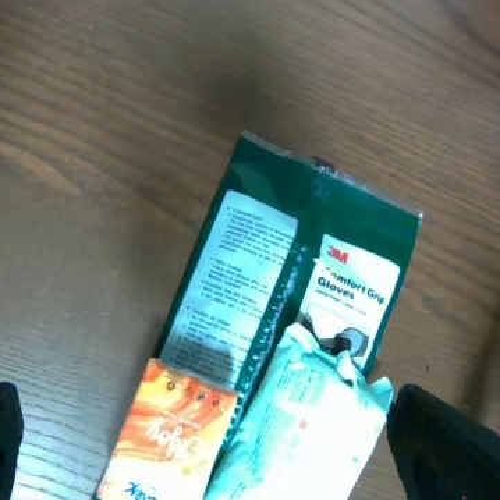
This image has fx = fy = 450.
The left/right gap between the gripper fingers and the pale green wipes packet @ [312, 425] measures six centimetres right.
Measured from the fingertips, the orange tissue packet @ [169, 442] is fifteen centimetres away.
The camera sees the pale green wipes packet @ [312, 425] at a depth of twenty-five centimetres.
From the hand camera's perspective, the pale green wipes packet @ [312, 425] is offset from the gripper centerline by twelve centimetres down.
